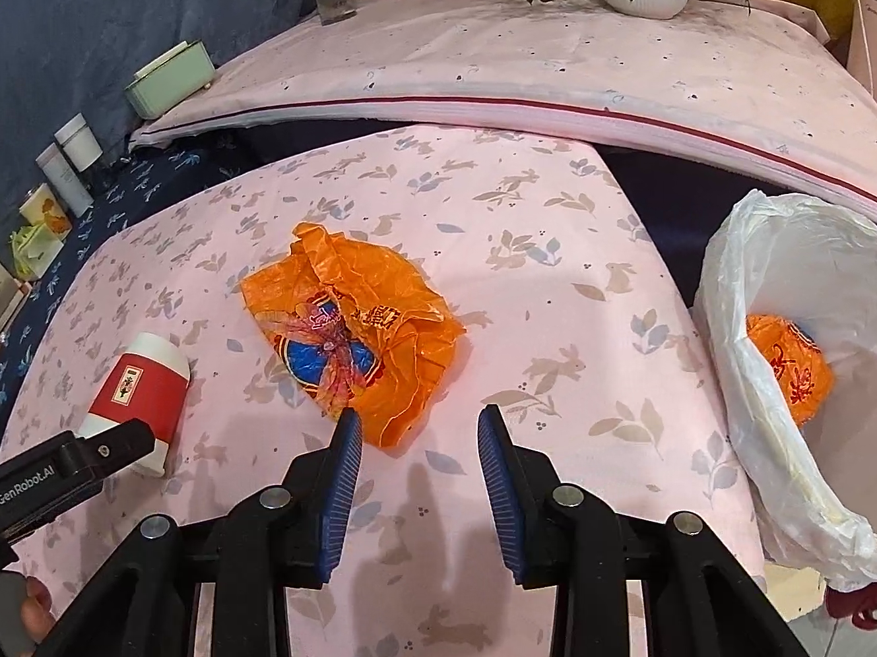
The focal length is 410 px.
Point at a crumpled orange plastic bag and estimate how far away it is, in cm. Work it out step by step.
Location: (351, 332)
Edge pixels: (298, 383), (416, 267)
Apparent span = √((416 - 298)² + (383 - 267)²) = 165 px
True span ≈ 8.9 cm
Distance = focal length · true span / apparent span = 410 · 8.9 / 165 = 22.1 cm
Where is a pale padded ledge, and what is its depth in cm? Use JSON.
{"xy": [483, 68], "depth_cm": 33.2}
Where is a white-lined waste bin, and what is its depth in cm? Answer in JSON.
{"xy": [740, 299], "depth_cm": 14.9}
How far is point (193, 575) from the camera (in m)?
0.063
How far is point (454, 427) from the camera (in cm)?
18.5
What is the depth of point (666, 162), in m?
0.282
